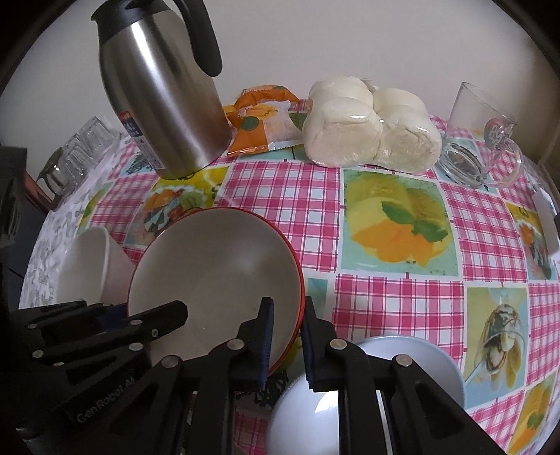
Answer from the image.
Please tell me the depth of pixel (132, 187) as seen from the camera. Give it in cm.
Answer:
Around 26.0 cm.
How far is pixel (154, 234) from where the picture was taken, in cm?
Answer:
Around 21.0 cm.
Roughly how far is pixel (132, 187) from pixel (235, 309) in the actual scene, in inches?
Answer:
Around 10.3 in.
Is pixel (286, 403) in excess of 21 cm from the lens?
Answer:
No.
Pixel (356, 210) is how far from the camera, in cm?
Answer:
Around 18.5 cm.
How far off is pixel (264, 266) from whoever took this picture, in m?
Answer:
Around 0.143 m.
